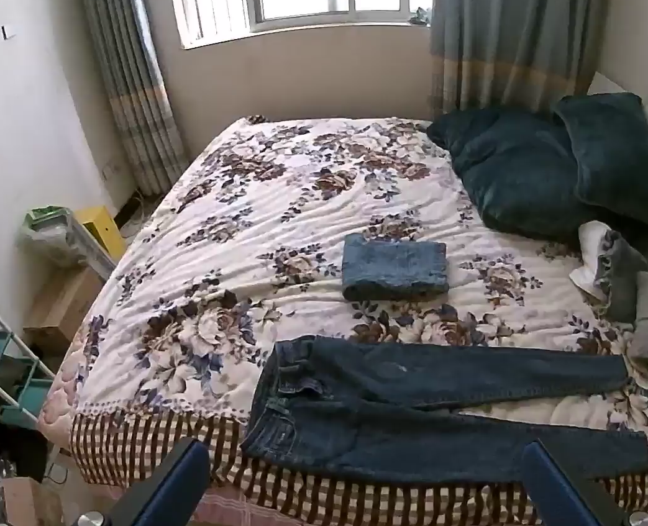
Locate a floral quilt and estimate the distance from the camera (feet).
(x=248, y=230), 4.1ft
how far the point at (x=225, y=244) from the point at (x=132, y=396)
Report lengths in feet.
About 1.8ft, straight-line.
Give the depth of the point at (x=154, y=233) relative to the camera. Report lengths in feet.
4.4ft.
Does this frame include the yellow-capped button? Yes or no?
No.
